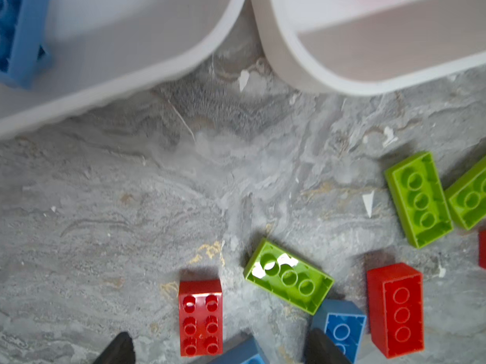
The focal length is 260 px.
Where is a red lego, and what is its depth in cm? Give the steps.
Location: (394, 283)
Endpoints: (394, 264), (398, 356)
Apparent size = sqrt((398 - 394)**2 + (356 - 264)**2) = 92 px
Actual size ~ 6.9 cm
Distance = focal length * actual size / apparent size = 260 * 6.9 / 92 = 19.5 cm
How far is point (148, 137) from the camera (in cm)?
18.2
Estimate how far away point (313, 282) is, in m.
0.20
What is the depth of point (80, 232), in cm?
18.9
